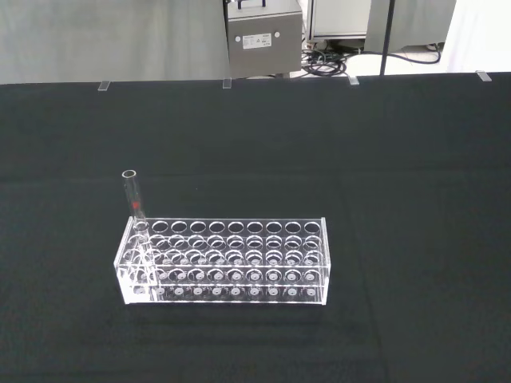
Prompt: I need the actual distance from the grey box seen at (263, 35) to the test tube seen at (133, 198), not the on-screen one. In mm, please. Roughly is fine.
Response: 1766 millimetres.

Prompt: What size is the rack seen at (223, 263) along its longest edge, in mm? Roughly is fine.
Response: 254 millimetres.

